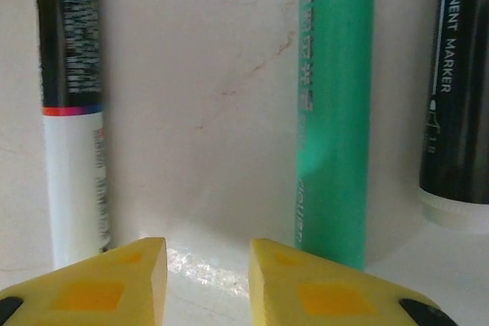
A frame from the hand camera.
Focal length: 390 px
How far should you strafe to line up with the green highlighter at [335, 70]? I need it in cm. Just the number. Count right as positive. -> +2.5
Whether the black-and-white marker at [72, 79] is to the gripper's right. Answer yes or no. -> no
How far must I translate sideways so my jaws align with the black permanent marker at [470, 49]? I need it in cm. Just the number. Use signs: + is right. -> +4.7
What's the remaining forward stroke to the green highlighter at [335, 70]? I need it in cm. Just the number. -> 0.5
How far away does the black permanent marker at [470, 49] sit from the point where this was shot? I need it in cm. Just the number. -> 6.9
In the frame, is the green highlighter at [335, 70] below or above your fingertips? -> above
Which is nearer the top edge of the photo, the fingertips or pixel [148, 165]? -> pixel [148, 165]
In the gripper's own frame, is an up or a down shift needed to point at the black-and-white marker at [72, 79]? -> up
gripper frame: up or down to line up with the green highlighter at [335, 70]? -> up
